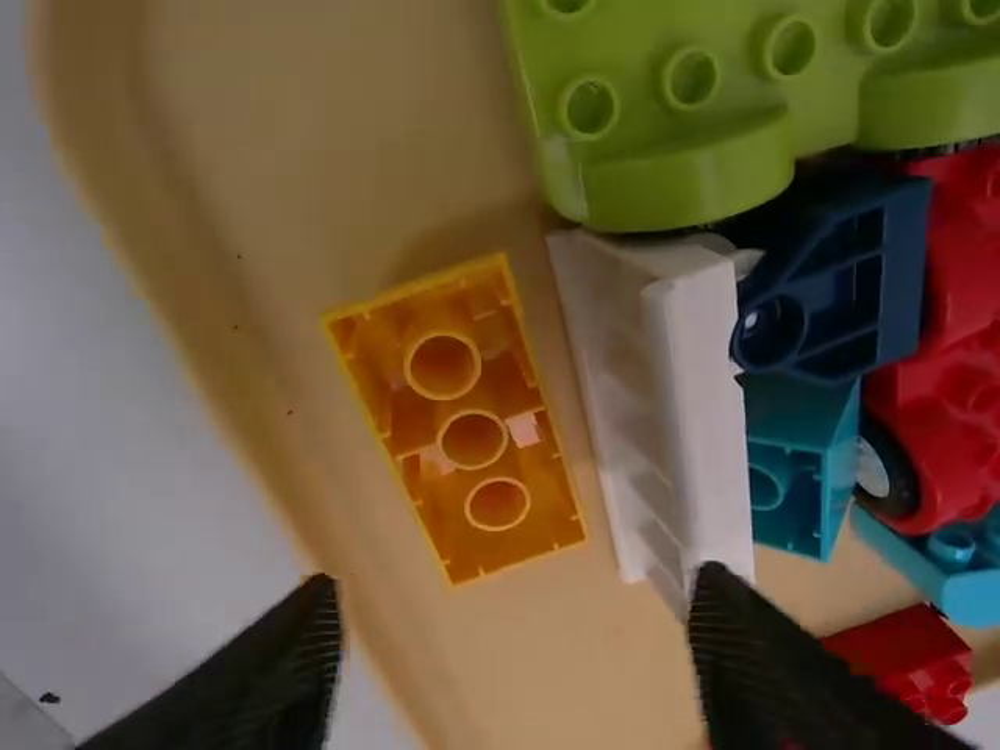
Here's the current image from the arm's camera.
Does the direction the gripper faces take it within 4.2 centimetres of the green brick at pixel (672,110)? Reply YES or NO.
NO
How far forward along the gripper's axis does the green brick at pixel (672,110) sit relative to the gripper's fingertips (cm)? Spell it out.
Three centimetres
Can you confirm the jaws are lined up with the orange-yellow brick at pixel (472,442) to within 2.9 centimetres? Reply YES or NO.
YES
